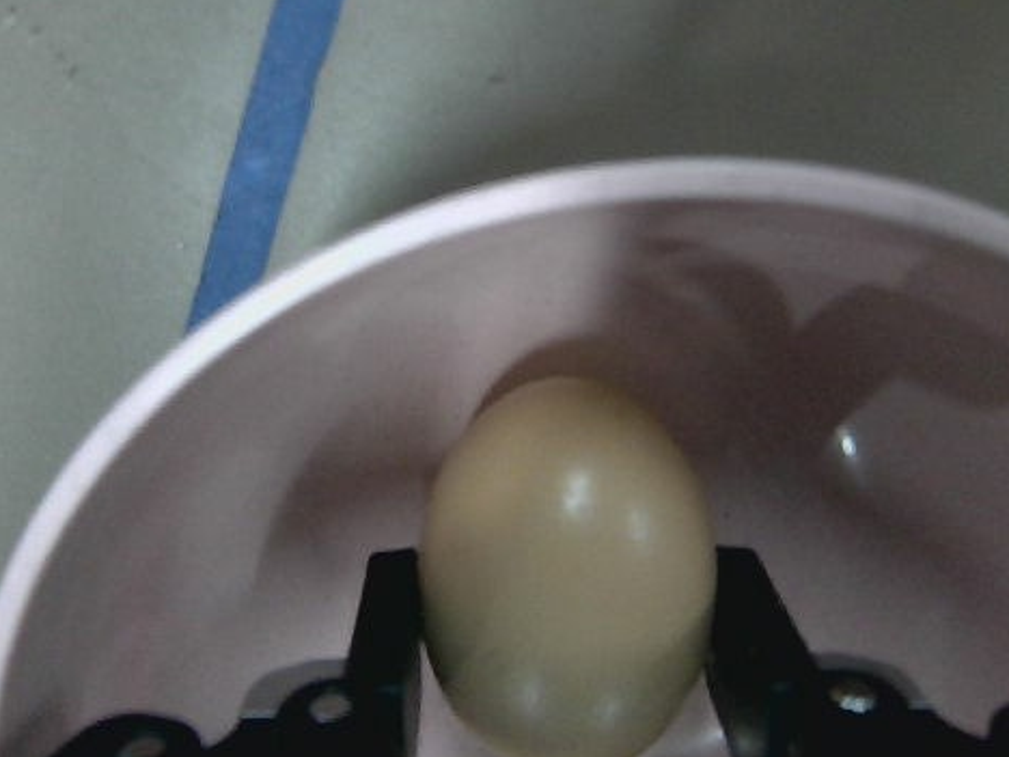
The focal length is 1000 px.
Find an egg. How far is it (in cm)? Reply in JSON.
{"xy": [565, 551], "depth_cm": 13.3}
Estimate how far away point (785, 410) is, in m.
0.155
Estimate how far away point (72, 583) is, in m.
0.105
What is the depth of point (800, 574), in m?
0.163
